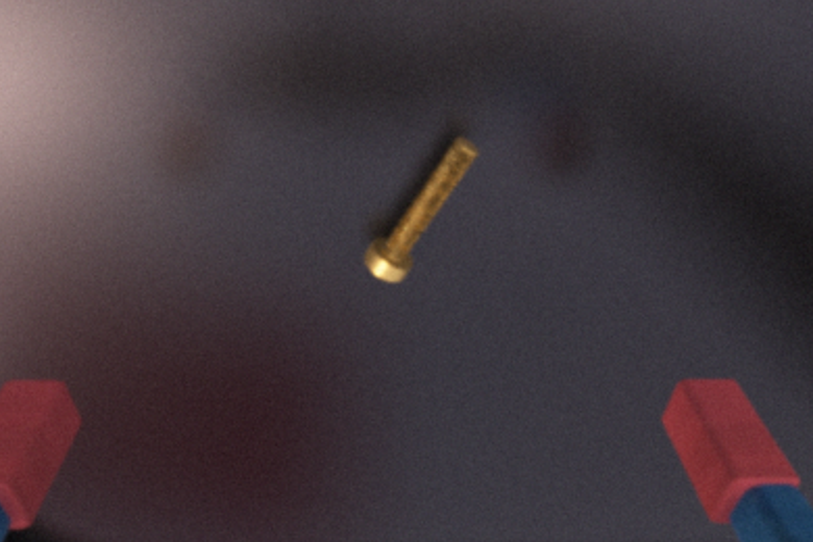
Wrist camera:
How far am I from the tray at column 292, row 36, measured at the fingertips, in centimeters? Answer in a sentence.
Right now, the tray at column 292, row 36 is 6.2 cm from the gripper tips.
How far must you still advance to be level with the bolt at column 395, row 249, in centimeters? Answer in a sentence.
The approach depth from the fingertips to the bolt at column 395, row 249 is about 3.4 cm.
